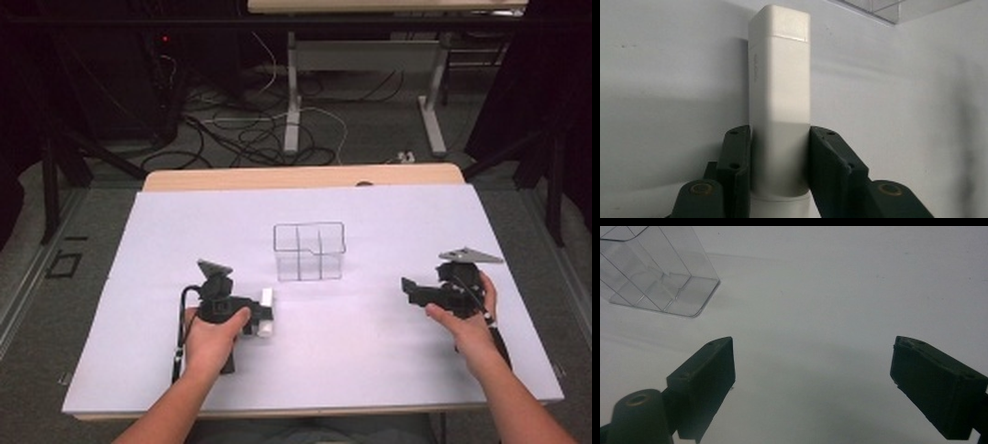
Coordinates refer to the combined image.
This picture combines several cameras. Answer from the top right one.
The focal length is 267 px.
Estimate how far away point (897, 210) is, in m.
0.064
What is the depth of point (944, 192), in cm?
27.8
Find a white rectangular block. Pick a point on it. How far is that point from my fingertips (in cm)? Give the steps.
Where the fingertips would meet: pixel (785, 152), depth ≈ 11.2 cm
White rectangular block: pixel (779, 78), depth ≈ 9.4 cm
Forward = object depth - fingertip depth = 9.4 - 11.2 = -1.8 cm
Right of the fingertips ≈ -0.4 cm
Down from the fingertips ≈ -2.6 cm
Straight-line distance = √(forward² + right² + down²) = √((-1.8)² + (-0.4)² + (-2.6)²) = 3.2 cm
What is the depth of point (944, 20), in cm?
27.1
